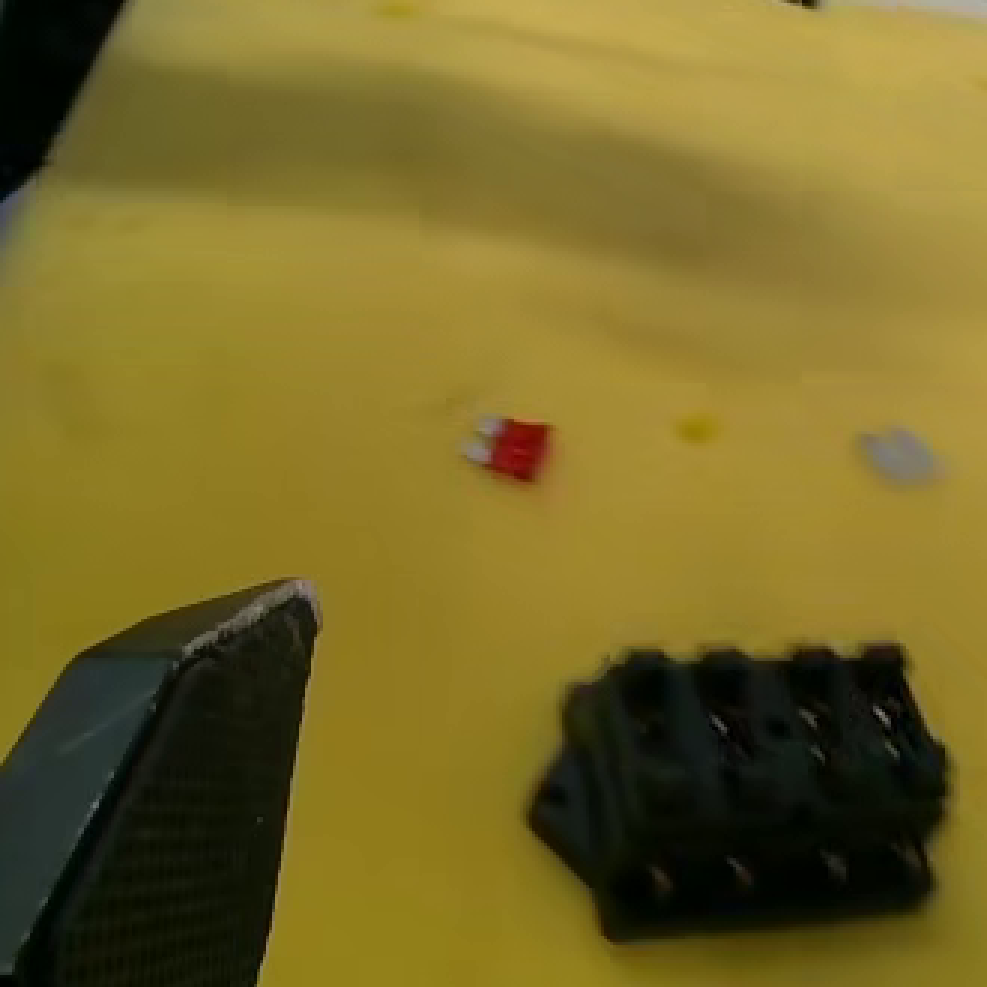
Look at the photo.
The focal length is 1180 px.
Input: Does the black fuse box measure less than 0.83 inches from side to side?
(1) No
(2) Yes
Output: 1
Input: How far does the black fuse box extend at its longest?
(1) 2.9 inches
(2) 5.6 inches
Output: 1
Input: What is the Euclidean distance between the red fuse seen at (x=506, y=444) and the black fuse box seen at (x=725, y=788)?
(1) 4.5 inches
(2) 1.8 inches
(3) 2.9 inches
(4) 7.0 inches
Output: 1
